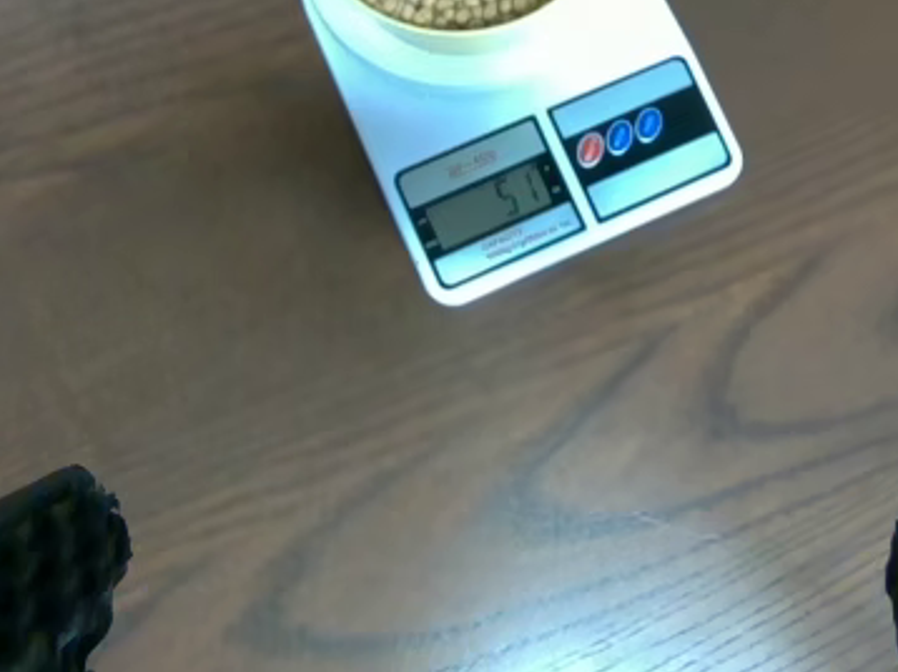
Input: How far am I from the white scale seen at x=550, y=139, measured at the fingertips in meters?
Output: Approx. 0.273 metres.
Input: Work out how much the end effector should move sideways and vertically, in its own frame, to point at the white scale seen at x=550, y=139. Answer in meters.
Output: 0.015 metres right, 0.045 metres down.
